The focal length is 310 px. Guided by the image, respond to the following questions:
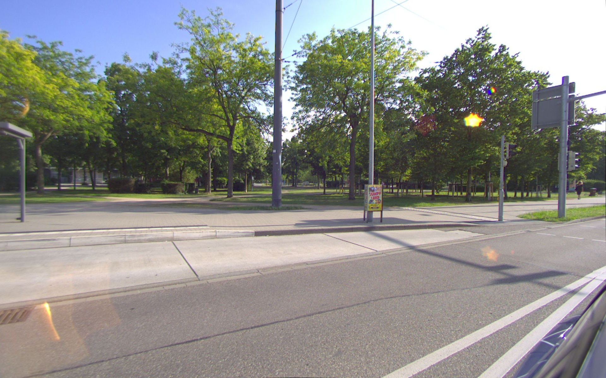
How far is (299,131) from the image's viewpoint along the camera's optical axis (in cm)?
2114

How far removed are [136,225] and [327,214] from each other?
685cm

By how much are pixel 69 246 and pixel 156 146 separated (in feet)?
124

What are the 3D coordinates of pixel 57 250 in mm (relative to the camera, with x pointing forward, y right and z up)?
(6069, -4680, -1224)

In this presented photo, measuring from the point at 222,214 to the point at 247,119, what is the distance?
35.6 ft

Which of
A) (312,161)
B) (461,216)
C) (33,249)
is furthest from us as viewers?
(312,161)

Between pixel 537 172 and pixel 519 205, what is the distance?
16610 millimetres

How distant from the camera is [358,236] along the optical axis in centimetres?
855

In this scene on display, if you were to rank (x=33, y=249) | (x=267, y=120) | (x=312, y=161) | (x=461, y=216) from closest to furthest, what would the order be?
(x=33, y=249) → (x=461, y=216) → (x=267, y=120) → (x=312, y=161)

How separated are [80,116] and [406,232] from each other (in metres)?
28.4

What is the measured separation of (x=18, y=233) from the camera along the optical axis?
22.6 feet

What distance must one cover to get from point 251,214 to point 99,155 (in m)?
42.4

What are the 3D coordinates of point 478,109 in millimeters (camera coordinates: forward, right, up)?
(20447, 11708, 4791)

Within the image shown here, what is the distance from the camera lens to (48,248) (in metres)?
6.18

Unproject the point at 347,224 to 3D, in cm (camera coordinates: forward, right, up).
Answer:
(971, 151, -116)

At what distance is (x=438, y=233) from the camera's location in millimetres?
9397

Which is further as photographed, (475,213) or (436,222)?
(475,213)

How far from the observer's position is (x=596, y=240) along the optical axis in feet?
28.7

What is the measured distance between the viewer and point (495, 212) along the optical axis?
15.6 m

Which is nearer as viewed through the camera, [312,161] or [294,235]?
[294,235]

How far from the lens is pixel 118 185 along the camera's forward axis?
34.0 meters

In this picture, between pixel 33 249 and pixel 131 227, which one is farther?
pixel 131 227

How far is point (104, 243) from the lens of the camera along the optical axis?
6.70 meters
